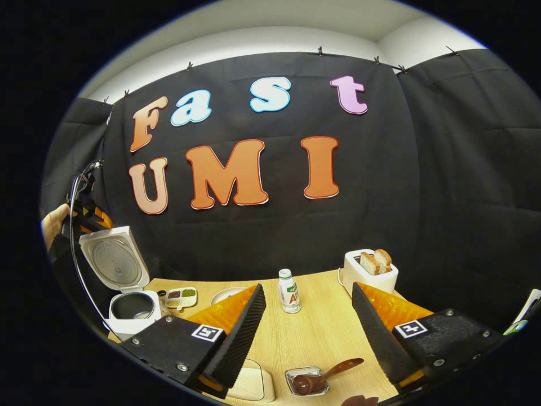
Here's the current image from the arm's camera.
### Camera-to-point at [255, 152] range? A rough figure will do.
Looks like 29 inches.

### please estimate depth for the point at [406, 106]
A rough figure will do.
The point at [406, 106] sits about 26 inches away.

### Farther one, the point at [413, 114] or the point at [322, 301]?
The point at [413, 114], I'd say.

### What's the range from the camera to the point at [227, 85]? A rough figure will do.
About 27 inches.

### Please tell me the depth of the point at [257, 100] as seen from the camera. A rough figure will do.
Around 27 inches.

